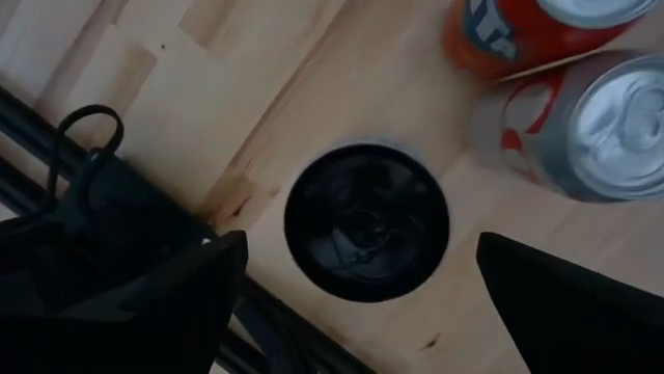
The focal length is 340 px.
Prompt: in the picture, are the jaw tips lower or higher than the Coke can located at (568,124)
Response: Lower.

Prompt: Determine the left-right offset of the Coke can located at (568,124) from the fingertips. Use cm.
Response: Right 8.7 centimeters.

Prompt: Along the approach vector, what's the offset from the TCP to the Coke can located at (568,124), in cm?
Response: 4.3 centimeters.

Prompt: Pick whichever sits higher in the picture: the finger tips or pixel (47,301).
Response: The finger tips.

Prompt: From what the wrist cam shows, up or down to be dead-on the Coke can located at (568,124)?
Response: Up.

